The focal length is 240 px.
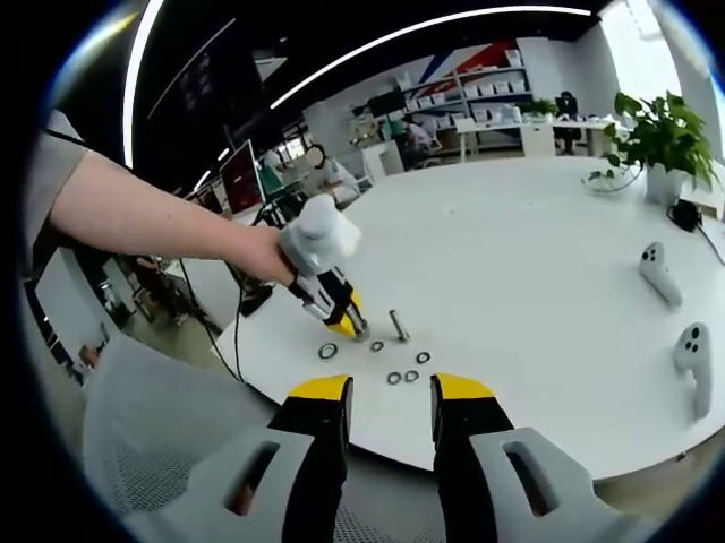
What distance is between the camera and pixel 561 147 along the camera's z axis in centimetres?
252.0

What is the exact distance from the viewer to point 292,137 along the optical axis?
4.660 meters

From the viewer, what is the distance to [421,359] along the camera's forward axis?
30.2 centimetres

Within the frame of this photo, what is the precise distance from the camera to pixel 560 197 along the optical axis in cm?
51.6

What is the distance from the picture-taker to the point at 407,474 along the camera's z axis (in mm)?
183

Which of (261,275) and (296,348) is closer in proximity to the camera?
(261,275)

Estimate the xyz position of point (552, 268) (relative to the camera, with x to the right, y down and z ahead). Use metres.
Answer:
(0.294, -0.006, 0.338)

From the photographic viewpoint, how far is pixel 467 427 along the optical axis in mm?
64

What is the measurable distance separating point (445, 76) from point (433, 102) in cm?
67.9

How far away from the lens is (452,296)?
376 millimetres

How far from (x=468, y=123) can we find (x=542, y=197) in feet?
7.843

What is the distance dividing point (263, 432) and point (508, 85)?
525.5 centimetres

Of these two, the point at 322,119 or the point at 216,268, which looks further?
the point at 322,119

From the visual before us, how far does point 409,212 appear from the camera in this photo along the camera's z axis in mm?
735

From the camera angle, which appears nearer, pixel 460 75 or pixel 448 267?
pixel 448 267

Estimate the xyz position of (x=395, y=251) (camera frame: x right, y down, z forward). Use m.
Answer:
(0.034, -0.048, 0.560)

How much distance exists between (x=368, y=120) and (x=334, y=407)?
193.64 inches

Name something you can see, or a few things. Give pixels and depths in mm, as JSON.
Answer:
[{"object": "stud", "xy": [399, 326], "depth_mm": 321}, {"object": "worktop", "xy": [532, 272], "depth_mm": 351}]
